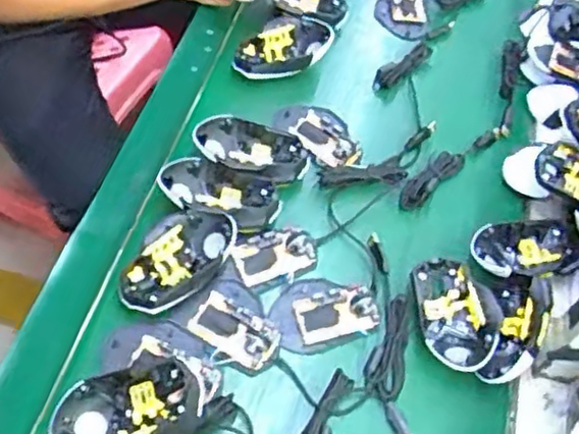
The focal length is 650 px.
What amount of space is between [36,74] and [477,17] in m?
0.607

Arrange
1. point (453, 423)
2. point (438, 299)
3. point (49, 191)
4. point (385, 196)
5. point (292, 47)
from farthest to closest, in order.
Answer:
point (49, 191)
point (292, 47)
point (385, 196)
point (438, 299)
point (453, 423)

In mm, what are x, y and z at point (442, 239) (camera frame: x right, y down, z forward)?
(167, 25, 703)

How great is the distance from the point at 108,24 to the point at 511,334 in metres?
0.879

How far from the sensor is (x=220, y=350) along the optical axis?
60.2 cm

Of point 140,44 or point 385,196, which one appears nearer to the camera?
point 385,196

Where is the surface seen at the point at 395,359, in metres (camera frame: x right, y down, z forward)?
(0.098, 0.133, 0.605)

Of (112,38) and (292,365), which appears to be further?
(112,38)

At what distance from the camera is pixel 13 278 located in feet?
4.686

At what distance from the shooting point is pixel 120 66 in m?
1.189

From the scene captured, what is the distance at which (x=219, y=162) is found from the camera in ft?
2.227

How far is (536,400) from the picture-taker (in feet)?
1.975

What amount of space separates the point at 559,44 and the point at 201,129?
479 mm

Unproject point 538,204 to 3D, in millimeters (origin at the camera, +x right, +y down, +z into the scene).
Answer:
(273, -14, 704)

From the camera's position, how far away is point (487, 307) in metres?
0.614

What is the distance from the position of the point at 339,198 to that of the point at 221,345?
8.34 inches

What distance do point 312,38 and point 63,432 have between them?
51.4cm

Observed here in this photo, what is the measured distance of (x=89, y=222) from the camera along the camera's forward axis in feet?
2.269

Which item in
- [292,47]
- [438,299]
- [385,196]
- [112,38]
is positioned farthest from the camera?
[112,38]

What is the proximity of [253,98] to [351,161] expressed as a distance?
14.3 cm

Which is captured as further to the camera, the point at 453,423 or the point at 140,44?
the point at 140,44

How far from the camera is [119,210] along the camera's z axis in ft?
2.270

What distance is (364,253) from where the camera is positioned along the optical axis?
2.216ft
